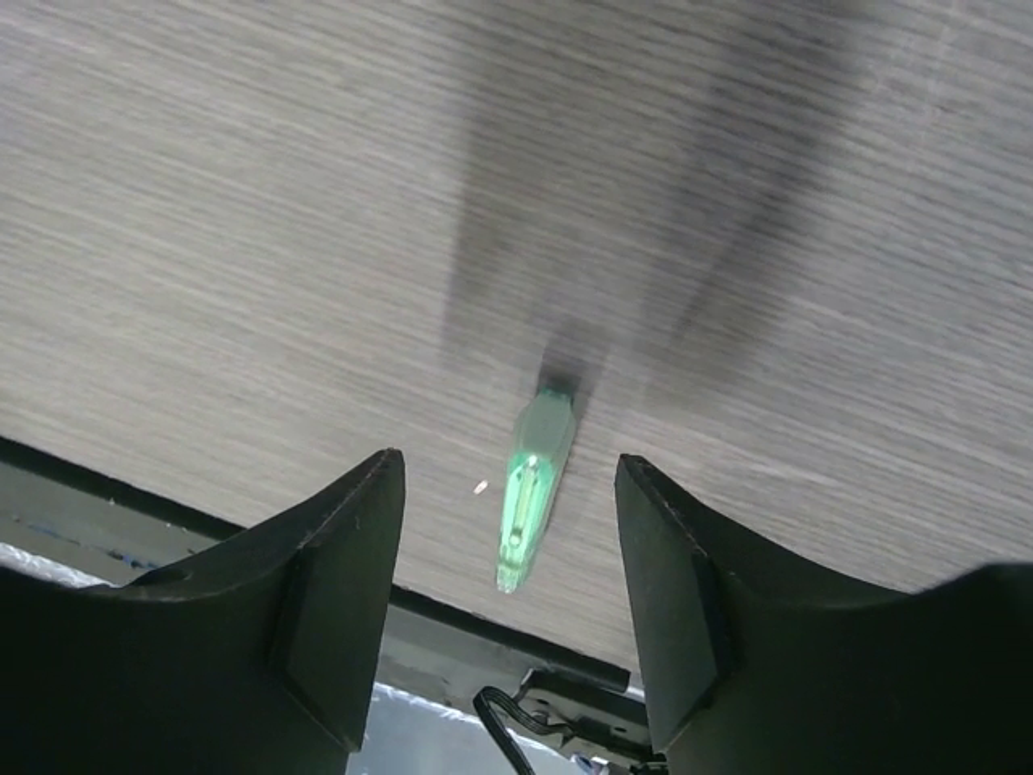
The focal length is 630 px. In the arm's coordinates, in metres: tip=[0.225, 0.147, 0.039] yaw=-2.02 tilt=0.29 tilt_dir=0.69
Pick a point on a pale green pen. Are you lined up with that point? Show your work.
Pale green pen: at (536, 475)
Going straight down, the gripper lands at: (514, 445)
Error right in the picture ≈ 0.007 m
Error up in the picture ≈ -0.005 m
Picture right, in the arm's axes = (cos(yaw), sin(yaw)) = (cos(-2.02), sin(-2.02)) = (-0.434, -0.901)
Picture up, in the arm's axes = (-sin(yaw), cos(yaw)) = (0.901, -0.434)
Move = error right × picture right + error up × picture up = 0.007 × (-0.434, -0.901) + (-0.005) × (0.901, -0.434) = (-0.008, -0.004) m
New position = tip + move = (0.225, 0.147) + (-0.008, -0.004) = (0.217, 0.143) m
Distance to move = √((-0.008)² + (-0.004)²) = 0.009 m
Lined up (within 0.02 m)? 0.009 < 0.02, so yes
